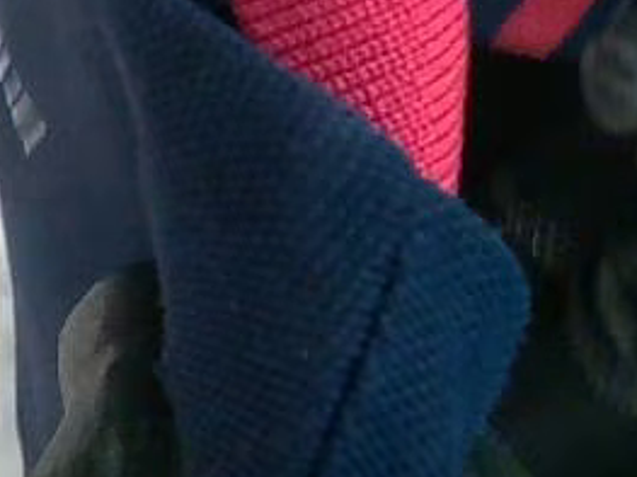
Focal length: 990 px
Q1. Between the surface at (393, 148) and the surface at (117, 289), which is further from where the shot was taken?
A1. the surface at (117, 289)

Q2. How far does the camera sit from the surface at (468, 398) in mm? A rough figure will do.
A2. about 60 mm

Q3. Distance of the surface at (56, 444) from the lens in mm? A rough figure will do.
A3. about 70 mm

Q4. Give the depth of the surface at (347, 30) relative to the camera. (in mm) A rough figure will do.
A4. about 63 mm

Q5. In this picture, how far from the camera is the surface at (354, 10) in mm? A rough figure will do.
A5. about 62 mm

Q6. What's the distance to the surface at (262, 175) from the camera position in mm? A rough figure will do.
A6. about 57 mm

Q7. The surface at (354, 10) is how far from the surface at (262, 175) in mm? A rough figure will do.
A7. about 13 mm

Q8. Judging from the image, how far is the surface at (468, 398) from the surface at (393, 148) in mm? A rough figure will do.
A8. about 15 mm

